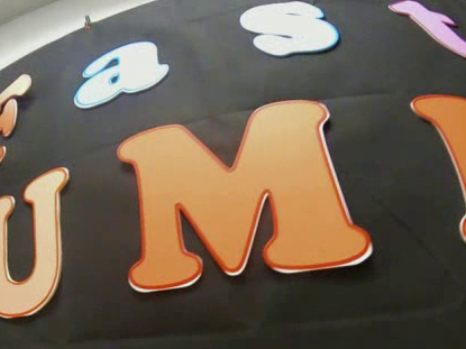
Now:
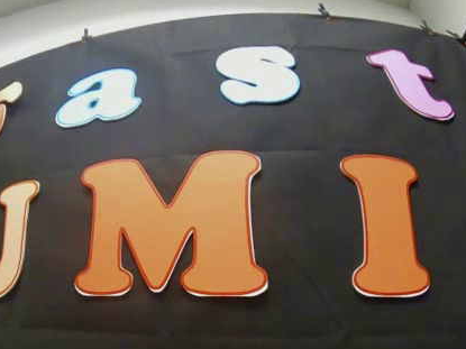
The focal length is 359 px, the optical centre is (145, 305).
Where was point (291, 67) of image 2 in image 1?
[321, 18]
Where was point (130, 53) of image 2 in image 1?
[142, 28]
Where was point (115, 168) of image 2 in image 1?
[156, 138]
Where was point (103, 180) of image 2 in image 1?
[145, 152]
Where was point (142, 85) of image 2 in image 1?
[164, 53]
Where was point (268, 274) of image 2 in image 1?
[369, 234]
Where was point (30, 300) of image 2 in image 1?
[76, 307]
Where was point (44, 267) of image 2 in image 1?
[88, 265]
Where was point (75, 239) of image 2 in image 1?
[122, 226]
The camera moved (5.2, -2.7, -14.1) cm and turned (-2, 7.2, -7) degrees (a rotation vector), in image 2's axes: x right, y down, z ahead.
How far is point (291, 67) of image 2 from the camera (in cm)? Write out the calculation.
In image 1: (321, 18)
Lens distortion: too large to triangulate
Estimated depth: about 58.4 cm
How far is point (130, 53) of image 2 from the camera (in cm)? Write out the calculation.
In image 1: (142, 28)
Lens distortion: too large to triangulate
Estimated depth: about 74.2 cm
